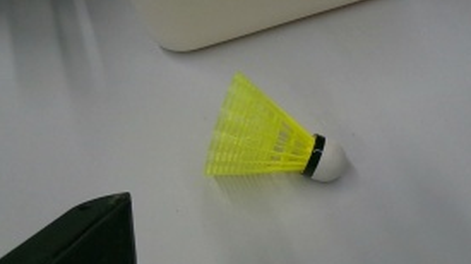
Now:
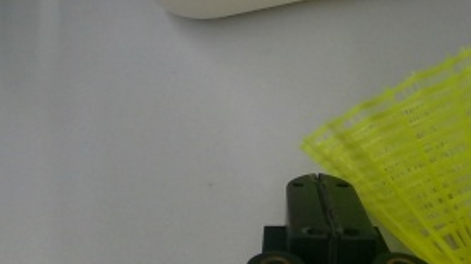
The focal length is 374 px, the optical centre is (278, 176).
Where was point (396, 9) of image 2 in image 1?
[279, 37]
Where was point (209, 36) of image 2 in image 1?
[188, 59]
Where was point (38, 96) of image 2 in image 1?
[95, 97]
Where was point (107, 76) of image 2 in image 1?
[134, 83]
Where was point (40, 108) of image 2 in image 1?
[97, 102]
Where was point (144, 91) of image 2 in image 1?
[157, 86]
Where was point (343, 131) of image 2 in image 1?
[264, 85]
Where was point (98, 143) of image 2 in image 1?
[136, 111]
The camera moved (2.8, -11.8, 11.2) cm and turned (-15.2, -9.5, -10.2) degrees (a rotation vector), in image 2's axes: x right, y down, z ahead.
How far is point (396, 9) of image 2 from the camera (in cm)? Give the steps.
Same point in image 1: (279, 37)
Lens distortion: small
Without the rotation = (279, 37) rotated by (15.2, 9.5, 10.2) degrees = (386, -87)
Shift in y = -87 − 9 = -96 px
Pixels from centre = -87 − 176 = -263 px
Depth = (focal length × move down − pixels from centre × move ahead) ÷ shift = (374 × (-11.8) − (-263) × 11.2) ÷ (-96) = (-4413.2 − (-2945.6)) ÷ (-96) = -1467.6 ÷ (-96) = 15.3 cm
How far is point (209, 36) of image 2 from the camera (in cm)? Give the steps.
Same point in image 1: (188, 59)
Lens distortion: small
Without the rotation = (188, 59) rotated by (15.2, 9.5, 10.2) degrees = (278, -69)
Shift in y = -69 − 36 = -105 px
Pixels from centre = -69 − 176 = -245 px
Depth = (focal length × move down − pixels from centre × move ahead) ÷ shift = (374 × (-11.8) − (-245) × 11.2) ÷ (-105) = (-4413.2 − (-2744)) ÷ (-105) = -1669.2 ÷ (-105) = 15.9 cm
